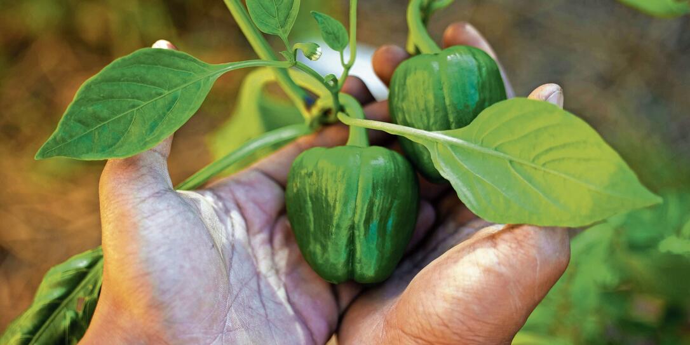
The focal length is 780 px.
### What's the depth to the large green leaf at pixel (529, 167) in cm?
approximately 29.7cm

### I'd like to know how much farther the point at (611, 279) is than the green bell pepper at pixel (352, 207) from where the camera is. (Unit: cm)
approximately 9.4cm

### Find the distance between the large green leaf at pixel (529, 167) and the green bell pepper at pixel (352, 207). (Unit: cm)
approximately 8.0cm

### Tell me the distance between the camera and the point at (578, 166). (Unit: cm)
approximately 28.4cm

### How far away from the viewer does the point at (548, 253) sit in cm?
approximately 29.1cm

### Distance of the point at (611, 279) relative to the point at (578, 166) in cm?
approximately 17.2cm

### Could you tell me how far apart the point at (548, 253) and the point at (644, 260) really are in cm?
approximately 16.2cm

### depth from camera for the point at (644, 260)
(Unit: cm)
approximately 42.6cm

